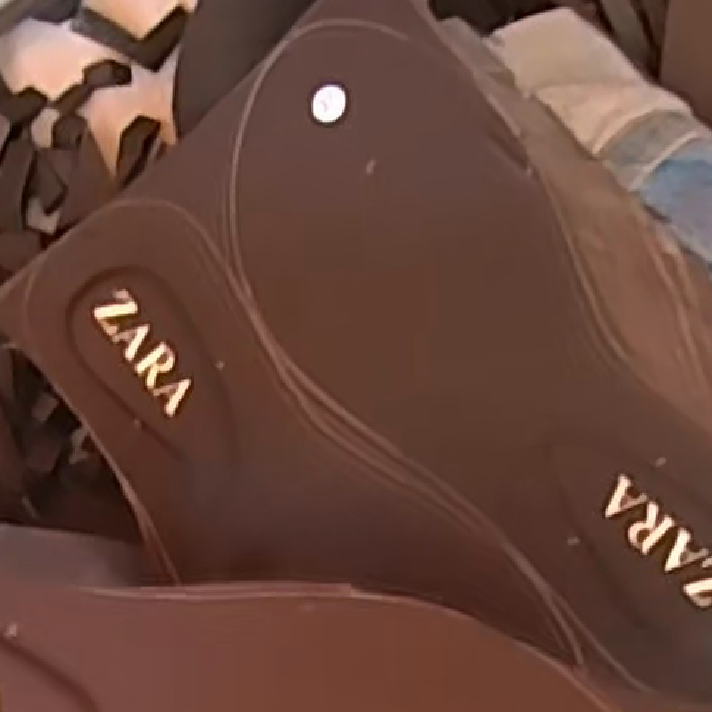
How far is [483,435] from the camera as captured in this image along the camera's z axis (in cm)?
36.9

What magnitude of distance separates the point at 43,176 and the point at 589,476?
0.23 meters

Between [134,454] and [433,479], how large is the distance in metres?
0.10

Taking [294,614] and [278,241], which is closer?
[294,614]

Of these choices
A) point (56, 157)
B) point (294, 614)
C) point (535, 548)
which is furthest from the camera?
point (56, 157)

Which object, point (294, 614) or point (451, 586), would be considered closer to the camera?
point (294, 614)

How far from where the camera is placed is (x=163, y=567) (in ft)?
1.23

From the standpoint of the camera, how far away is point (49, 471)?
422mm

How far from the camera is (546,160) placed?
1.239ft

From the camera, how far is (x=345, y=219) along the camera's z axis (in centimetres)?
38.7

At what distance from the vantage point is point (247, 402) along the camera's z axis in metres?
0.38

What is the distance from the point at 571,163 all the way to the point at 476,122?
33mm

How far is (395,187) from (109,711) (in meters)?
0.19

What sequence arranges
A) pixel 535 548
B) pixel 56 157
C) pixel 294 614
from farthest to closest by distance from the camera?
1. pixel 56 157
2. pixel 535 548
3. pixel 294 614

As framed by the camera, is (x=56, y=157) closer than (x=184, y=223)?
No

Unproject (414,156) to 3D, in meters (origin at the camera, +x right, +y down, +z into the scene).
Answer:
(0.018, -0.063, 0.384)

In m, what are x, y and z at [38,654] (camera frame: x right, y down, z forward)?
(-0.080, 0.076, 0.283)

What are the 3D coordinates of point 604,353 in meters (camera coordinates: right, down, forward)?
(0.076, 0.000, 0.366)

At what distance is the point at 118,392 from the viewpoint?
1.276 feet

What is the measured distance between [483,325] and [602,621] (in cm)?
9.9

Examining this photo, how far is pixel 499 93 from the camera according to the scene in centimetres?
38.1

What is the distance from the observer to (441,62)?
1.259 feet

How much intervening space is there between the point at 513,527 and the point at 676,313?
0.268 ft
